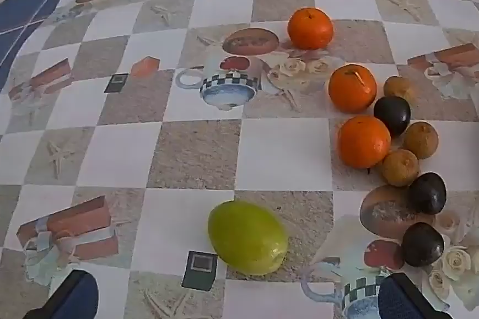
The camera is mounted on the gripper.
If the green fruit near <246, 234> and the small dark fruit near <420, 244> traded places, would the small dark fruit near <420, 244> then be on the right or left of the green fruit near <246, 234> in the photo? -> Left.
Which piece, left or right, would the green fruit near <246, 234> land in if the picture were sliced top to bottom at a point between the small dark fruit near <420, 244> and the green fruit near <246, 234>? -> Left.
